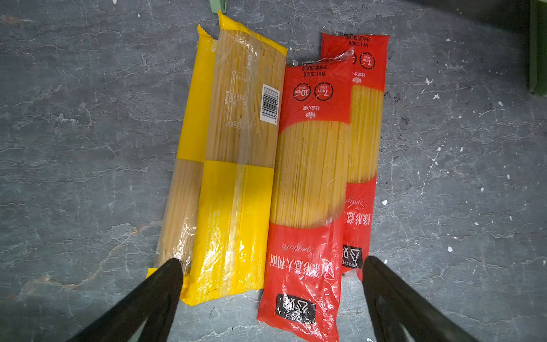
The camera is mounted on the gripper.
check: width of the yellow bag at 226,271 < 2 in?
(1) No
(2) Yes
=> 1
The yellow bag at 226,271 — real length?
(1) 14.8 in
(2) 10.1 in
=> 2
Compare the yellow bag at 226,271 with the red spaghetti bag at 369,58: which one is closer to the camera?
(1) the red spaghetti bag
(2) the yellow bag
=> 2
